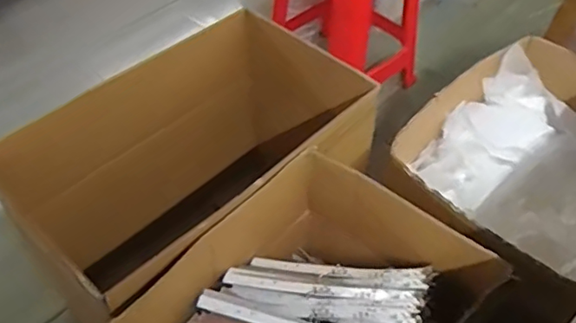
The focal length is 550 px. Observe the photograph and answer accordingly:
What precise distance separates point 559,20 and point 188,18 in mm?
1385

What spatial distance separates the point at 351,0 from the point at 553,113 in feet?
1.978

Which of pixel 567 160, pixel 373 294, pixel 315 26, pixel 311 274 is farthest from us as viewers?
pixel 315 26

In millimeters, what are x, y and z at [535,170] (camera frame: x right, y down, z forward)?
(512, 18, 1114)

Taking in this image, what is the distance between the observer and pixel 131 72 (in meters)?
1.077

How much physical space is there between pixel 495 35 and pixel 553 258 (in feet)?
4.789

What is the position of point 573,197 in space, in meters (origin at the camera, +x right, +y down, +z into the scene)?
(0.568, 0.073, 1.070)

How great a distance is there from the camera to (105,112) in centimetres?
107.7

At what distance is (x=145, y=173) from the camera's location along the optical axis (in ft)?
4.133

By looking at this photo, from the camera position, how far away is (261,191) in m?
0.845

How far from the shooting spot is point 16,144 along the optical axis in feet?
3.242

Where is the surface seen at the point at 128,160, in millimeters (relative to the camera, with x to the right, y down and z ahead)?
(-338, -2, 1190)

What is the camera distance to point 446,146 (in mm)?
1193

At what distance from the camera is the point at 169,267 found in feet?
2.487

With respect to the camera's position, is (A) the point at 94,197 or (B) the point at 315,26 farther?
(B) the point at 315,26

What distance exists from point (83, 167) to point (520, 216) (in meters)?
0.868

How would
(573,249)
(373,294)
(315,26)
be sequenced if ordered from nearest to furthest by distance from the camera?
(373,294) < (573,249) < (315,26)

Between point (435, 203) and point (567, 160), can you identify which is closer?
point (435, 203)

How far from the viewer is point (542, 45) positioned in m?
1.278

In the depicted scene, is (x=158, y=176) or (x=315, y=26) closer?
(x=158, y=176)

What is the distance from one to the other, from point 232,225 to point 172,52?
47.5cm

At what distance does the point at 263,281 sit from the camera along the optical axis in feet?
2.820

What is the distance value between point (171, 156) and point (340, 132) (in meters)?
0.483
